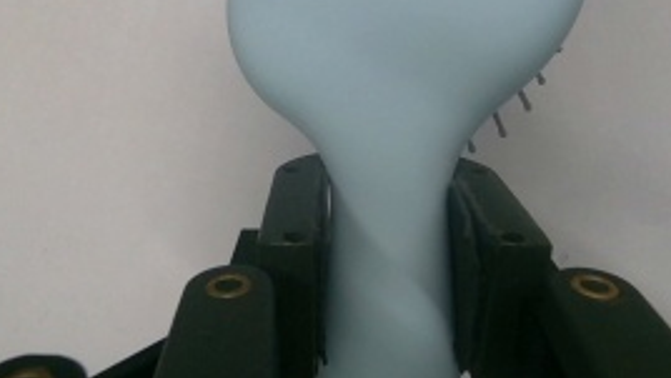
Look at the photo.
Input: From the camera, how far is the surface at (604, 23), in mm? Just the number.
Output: 189
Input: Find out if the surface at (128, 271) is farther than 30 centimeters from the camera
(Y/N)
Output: N
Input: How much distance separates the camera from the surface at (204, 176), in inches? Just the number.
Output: 7.6
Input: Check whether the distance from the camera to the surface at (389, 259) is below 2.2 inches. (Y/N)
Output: N
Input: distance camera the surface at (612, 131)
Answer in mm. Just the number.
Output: 174
